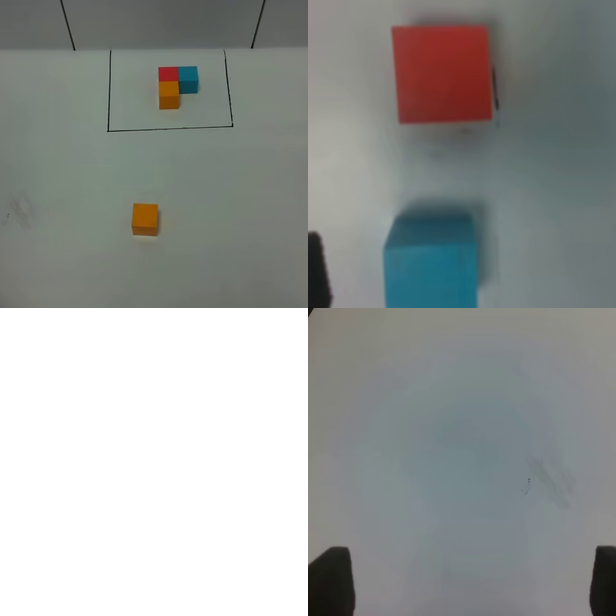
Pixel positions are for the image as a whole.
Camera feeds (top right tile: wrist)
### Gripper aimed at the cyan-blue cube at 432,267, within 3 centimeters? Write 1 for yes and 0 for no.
0

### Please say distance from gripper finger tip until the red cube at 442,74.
10.9 centimeters, roughly.

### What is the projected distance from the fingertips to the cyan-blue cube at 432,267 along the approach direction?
About 7.8 centimeters, forward only.

